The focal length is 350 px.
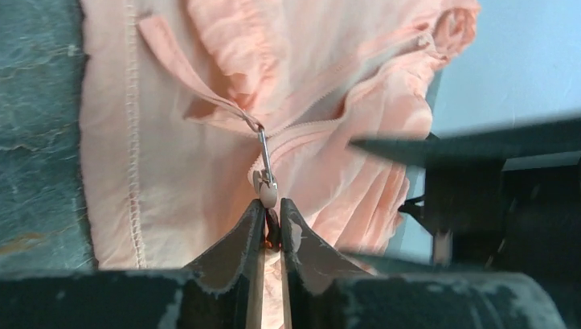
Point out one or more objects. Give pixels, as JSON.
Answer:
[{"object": "zip slider", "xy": [265, 184]}]

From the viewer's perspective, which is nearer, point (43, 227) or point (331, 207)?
point (43, 227)

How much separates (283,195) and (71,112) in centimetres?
14.5

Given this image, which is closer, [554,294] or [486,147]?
[554,294]

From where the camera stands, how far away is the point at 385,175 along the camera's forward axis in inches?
16.32

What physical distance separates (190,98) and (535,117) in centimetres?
83.6

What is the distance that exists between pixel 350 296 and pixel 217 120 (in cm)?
14.9

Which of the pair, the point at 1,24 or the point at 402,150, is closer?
the point at 1,24

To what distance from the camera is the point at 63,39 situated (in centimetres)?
10.6

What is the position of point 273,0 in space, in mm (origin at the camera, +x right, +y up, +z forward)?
(-7, 69, 145)

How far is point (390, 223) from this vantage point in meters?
0.56

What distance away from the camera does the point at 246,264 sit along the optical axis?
0.262 feet

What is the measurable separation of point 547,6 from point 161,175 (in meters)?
0.93

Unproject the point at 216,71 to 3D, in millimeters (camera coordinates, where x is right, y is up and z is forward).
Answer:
(-35, 44, 164)

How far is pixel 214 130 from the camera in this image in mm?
175

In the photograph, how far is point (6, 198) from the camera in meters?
0.10

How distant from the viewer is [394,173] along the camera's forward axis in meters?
0.45

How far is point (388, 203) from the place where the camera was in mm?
458
